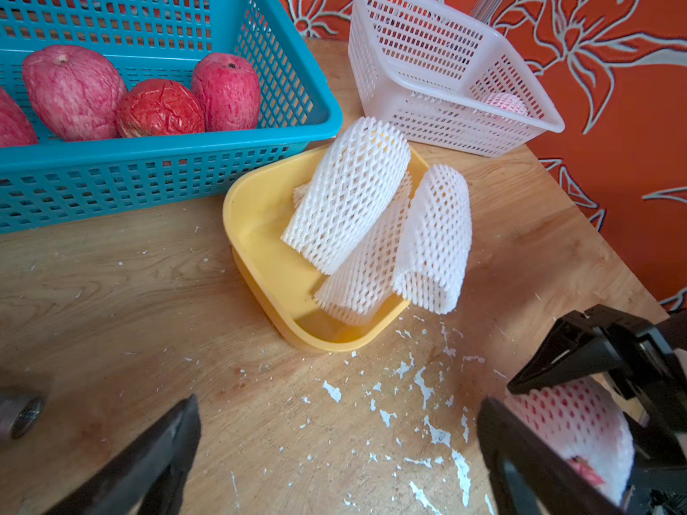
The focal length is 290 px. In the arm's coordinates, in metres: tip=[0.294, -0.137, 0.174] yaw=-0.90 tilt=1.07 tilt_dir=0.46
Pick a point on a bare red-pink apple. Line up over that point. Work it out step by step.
Bare red-pink apple: pixel (74, 84)
Spot straight below the gripper: (267, 430)
Gap right in the picture: about -0.188 m
Gap up in the picture: about 0.214 m
Picture right, in the arm's axes = (cos(yaw), sin(yaw)) = (cos(-0.90), sin(-0.90)) = (0.622, -0.783)
Picture up, in the arm's axes = (-sin(yaw), cos(yaw)) = (0.783, 0.622)
Move = gap right * picture right + gap up * picture up = -0.188 * (0.622, -0.783) + 0.214 * (0.783, 0.622) = (0.051, 0.280) m
New position = tip + move = (0.294, -0.137) + (0.051, 0.280) = (0.345, 0.143) m
Length of the move = sqrt(0.051^2 + 0.280^2) = 0.285 m
Lined up already (within 0.02 m)? 0.285 >= 0.02, so no
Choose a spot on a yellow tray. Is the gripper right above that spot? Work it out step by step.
Yellow tray: pixel (284, 280)
Spot straight below the gripper: (267, 430)
Gap right in the picture: about -0.001 m
Gap up in the picture: about 0.117 m
Picture right, in the arm's axes = (cos(yaw), sin(yaw)) = (cos(-0.90), sin(-0.90)) = (0.622, -0.783)
Picture up, in the arm's axes = (-sin(yaw), cos(yaw)) = (0.783, 0.622)
Move = gap right * picture right + gap up * picture up = -0.001 * (0.622, -0.783) + 0.117 * (0.783, 0.622) = (0.091, 0.074) m
New position = tip + move = (0.294, -0.137) + (0.091, 0.074) = (0.385, -0.063) m
Length of the move = sqrt(0.091^2 + 0.074^2) = 0.117 m
Lined up (within 0.02 m)? 0.117 >= 0.02, so no
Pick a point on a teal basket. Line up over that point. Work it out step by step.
Teal basket: pixel (198, 27)
Spot straight below the gripper: (267, 430)
Gap right in the picture: about -0.139 m
Gap up in the picture: about 0.388 m
Picture right, in the arm's axes = (cos(yaw), sin(yaw)) = (cos(-0.90), sin(-0.90)) = (0.622, -0.783)
Picture up, in the arm's axes = (-sin(yaw), cos(yaw)) = (0.783, 0.622)
Move = gap right * picture right + gap up * picture up = -0.139 * (0.622, -0.783) + 0.388 * (0.783, 0.622) = (0.217, 0.350) m
New position = tip + move = (0.294, -0.137) + (0.217, 0.350) = (0.511, 0.213) m
Length of the move = sqrt(0.217^2 + 0.350^2) = 0.412 m
Lined up already (within 0.02 m)? 0.412 >= 0.02, so no
